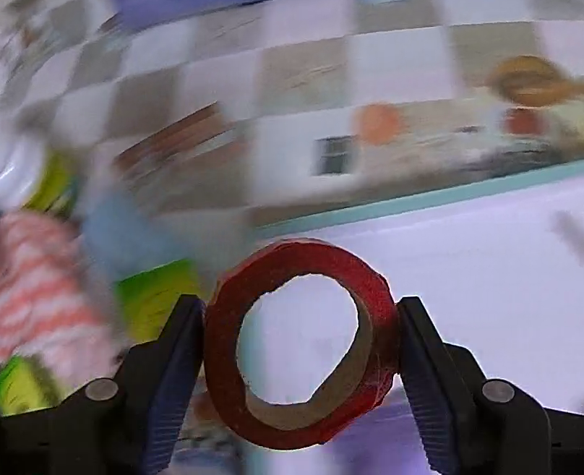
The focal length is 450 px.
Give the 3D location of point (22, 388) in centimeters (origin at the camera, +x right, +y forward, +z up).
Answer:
(-18.0, 24.8, -10.7)

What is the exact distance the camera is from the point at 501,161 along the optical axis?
22.9 cm

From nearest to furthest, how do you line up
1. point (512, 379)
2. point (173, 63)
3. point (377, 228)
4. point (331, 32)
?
point (512, 379)
point (377, 228)
point (331, 32)
point (173, 63)

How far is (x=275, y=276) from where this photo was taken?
0.107 m

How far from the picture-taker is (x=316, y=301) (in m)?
0.234

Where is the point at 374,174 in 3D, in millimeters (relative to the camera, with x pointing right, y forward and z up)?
(47, 249, 36)

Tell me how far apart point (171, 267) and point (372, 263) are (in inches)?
4.12

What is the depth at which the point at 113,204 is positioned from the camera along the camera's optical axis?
10.31 inches

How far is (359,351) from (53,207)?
24.5 centimetres

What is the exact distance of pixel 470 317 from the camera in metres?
0.209

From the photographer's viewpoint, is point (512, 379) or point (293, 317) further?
point (293, 317)

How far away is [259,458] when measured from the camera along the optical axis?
198 millimetres

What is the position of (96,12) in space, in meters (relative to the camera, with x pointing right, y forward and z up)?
(-0.202, 0.379, 0.225)

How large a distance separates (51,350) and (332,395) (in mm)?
169

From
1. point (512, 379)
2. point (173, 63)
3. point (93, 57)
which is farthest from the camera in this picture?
point (93, 57)

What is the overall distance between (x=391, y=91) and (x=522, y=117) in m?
0.084

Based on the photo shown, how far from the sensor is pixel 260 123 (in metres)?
0.283

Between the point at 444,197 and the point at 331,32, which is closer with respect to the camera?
the point at 444,197

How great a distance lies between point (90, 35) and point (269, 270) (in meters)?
0.394

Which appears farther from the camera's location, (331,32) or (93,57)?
(93,57)

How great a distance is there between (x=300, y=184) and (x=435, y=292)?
101 mm

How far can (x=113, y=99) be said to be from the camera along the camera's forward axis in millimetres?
334

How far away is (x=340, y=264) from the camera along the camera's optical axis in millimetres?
108
